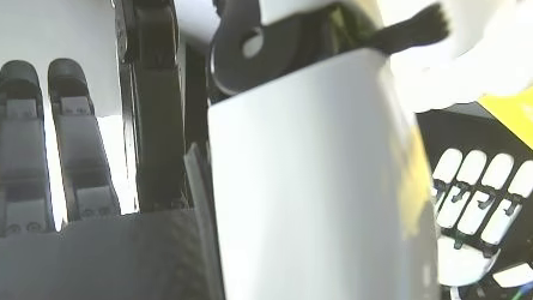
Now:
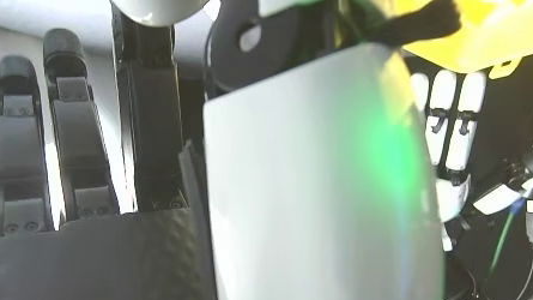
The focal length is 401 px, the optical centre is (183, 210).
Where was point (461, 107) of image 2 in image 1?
[512, 189]
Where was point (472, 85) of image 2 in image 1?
[527, 172]
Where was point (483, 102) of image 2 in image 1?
out of view
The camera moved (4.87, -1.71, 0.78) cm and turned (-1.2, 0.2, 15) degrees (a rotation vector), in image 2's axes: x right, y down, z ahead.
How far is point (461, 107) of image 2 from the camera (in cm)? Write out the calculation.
Match in image 1: (512, 189)
Lens distortion: too large to triangulate
Depth by eye ≈ 48.8 cm
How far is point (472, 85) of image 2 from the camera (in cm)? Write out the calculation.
Match in image 1: (527, 172)
Lens distortion: too large to triangulate
Depth by eye ≈ 47.4 cm
